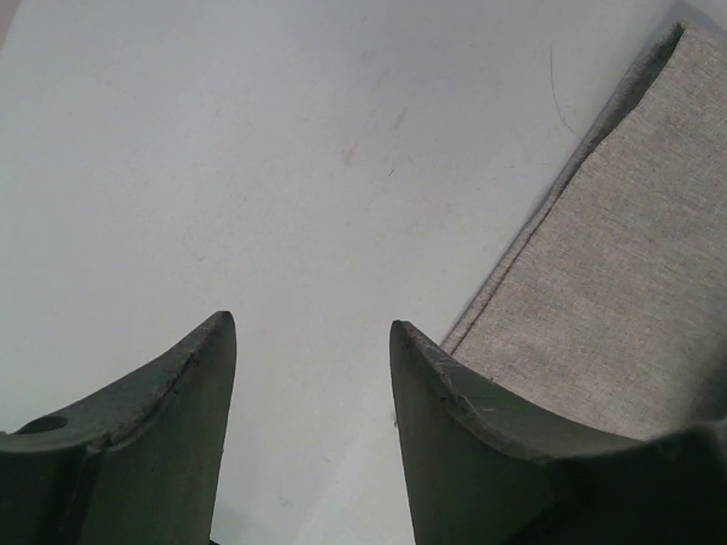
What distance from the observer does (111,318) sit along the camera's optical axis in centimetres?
26.8

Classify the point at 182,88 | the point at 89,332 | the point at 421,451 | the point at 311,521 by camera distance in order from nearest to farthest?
the point at 421,451 → the point at 182,88 → the point at 89,332 → the point at 311,521

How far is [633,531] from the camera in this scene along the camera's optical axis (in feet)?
0.143

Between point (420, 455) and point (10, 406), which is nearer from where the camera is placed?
point (420, 455)

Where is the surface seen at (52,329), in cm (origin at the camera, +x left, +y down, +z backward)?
(17.0, 3.1, -26.7)

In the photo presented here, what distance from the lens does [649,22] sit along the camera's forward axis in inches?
10.01

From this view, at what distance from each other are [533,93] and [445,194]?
63mm

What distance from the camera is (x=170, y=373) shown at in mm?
97

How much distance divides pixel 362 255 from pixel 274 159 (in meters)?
0.066

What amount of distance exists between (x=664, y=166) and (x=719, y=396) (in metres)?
0.133

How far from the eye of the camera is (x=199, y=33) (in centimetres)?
23.9

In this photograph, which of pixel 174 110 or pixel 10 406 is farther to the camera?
pixel 10 406

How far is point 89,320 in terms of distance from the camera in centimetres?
26.7

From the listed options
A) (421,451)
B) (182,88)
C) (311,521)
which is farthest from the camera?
(311,521)

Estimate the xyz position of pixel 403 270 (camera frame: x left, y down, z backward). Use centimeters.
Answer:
(-2.0, -0.1, -27.3)

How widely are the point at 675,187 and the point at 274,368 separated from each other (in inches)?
8.90

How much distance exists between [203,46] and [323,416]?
0.203 m

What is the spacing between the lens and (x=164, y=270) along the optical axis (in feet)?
0.866

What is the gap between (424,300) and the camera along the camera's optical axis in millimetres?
278

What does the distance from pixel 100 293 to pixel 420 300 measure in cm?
17.0

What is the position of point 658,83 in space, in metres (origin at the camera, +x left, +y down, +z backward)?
(-0.140, -0.090, -0.260)

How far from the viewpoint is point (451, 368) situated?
107 mm

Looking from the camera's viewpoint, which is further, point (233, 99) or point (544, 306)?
point (544, 306)
